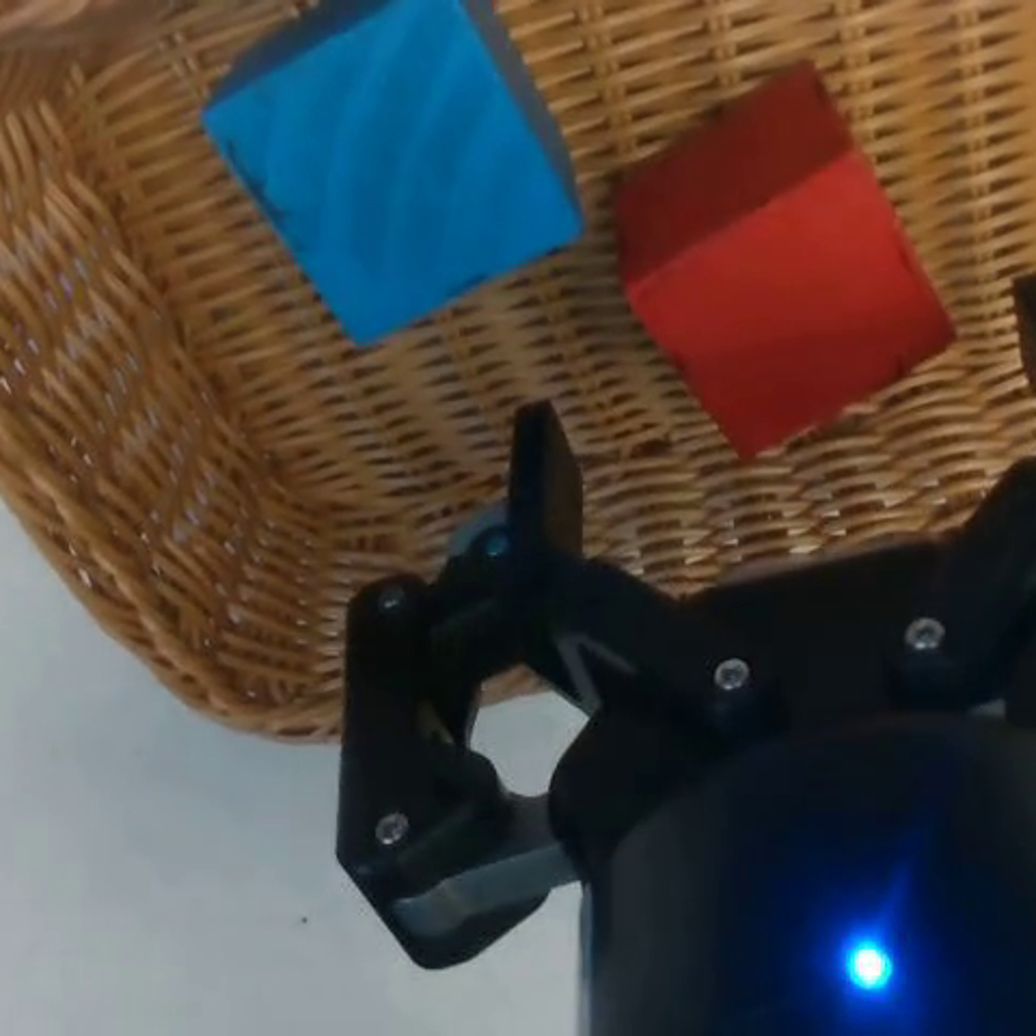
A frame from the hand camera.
Work out how far the blue block at (391, 158) is from the camera's viewpoint. -> 9.3in
How far does the wicker basket lie from the point of view of this shot? -> 11.3in
teleop here, will the red block at (782, 264) fit between the pads at 4in open? -> yes
How far does the red block at (782, 264) sit from the blue block at (391, 158)? -> 2.9in
